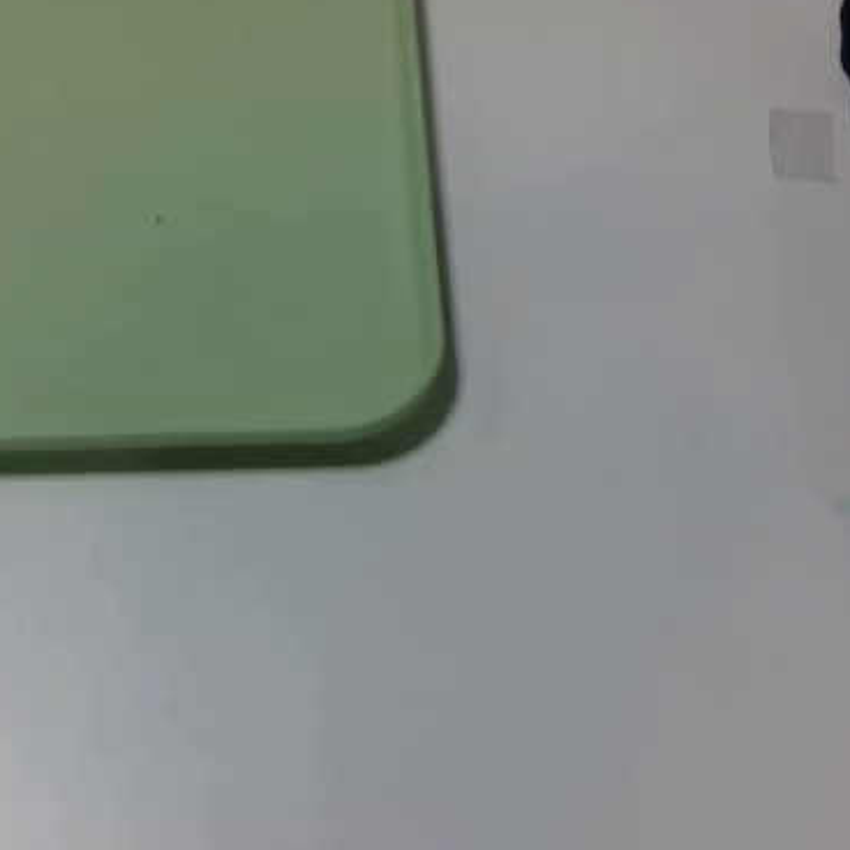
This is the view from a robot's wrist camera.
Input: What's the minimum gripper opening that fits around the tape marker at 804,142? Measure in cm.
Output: Approximately 1.9 cm.
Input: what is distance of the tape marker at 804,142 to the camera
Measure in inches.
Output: Approximately 17.8 in.
